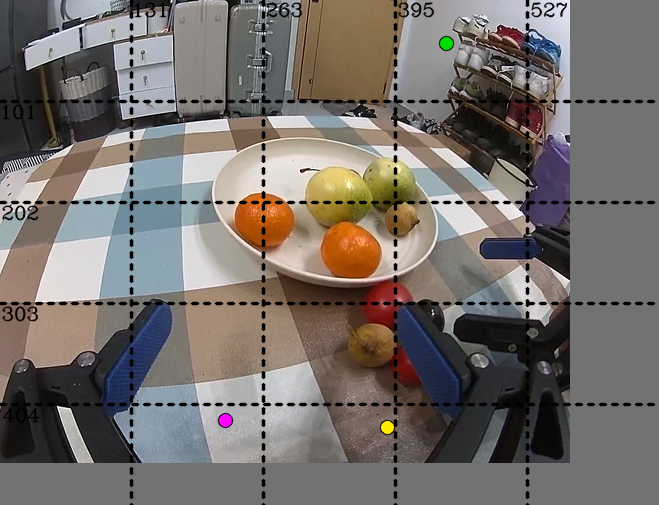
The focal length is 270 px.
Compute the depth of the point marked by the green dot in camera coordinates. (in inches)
53.8 in

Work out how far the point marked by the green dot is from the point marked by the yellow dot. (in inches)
89.4 in

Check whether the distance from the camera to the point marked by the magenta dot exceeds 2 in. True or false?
True

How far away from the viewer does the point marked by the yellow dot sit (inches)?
4.5 in

